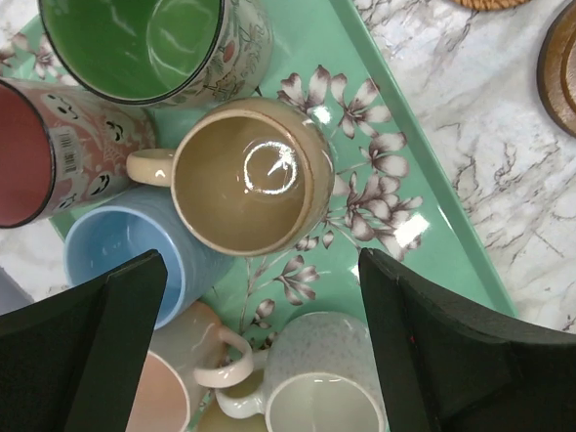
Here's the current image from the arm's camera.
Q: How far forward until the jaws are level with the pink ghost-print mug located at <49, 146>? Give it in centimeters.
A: 7.6 centimeters
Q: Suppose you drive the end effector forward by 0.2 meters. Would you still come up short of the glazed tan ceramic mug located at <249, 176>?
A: no
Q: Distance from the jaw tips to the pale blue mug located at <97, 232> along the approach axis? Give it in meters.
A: 0.085 meters
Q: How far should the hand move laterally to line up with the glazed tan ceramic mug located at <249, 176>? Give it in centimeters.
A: 1.5 centimeters to the left
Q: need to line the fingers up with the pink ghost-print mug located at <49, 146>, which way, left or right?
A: left
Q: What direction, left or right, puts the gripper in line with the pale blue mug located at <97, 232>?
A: left
